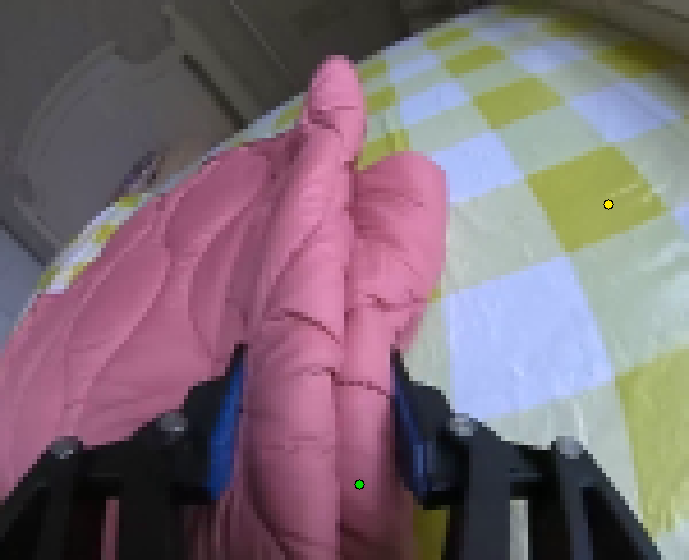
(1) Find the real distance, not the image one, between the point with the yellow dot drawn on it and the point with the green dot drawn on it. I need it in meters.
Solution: About 0.149 metres.
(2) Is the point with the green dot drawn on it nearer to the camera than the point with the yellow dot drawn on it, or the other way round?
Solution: The point with the green dot drawn on it.
